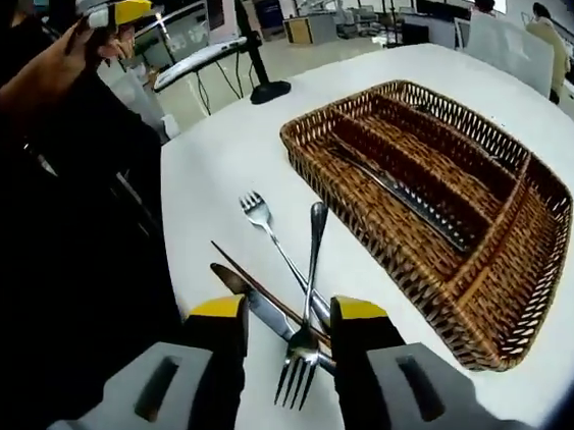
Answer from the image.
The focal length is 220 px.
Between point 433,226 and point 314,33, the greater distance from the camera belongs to point 314,33.
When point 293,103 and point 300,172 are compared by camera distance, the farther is point 293,103.
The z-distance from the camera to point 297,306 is 18.0 centimetres.
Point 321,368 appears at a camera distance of 14.1 centimetres.
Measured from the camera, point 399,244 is 13.6 centimetres away.
